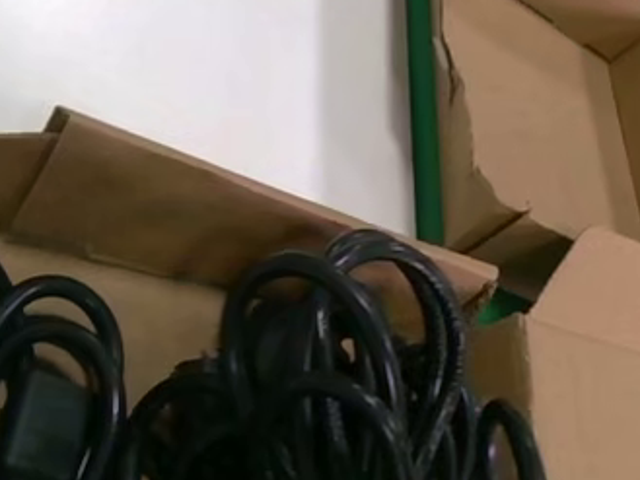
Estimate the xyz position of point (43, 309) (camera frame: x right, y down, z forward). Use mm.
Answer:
(-86, 22, 244)

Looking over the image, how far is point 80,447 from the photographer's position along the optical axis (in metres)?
0.217

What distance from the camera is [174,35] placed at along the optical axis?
1.124 ft

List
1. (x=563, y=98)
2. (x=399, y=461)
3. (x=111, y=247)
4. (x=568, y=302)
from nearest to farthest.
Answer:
(x=399, y=461), (x=111, y=247), (x=568, y=302), (x=563, y=98)

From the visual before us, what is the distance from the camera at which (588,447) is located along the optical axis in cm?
29.1

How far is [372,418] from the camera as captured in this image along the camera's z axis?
0.190 metres

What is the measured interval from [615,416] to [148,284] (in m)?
0.195

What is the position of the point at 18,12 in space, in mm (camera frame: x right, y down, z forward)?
(-116, -88, 305)

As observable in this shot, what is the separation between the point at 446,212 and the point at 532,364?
0.088 metres

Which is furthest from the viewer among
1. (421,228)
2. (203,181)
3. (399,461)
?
(421,228)

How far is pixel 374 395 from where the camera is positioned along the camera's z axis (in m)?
0.194

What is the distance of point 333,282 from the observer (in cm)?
20.4

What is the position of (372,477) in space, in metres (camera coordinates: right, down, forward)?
(0.014, 0.061, 0.194)

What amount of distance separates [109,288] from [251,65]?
14.0 cm

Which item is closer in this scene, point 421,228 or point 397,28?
point 421,228

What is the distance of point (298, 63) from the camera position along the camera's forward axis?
37.7cm

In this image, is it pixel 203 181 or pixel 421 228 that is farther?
pixel 421 228

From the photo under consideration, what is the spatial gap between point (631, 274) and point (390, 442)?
192 millimetres

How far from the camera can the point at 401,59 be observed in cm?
42.3

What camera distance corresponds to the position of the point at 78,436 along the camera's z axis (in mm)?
218

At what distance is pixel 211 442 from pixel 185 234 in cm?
7.3

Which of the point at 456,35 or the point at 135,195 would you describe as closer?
the point at 135,195

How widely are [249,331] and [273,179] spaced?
0.408ft
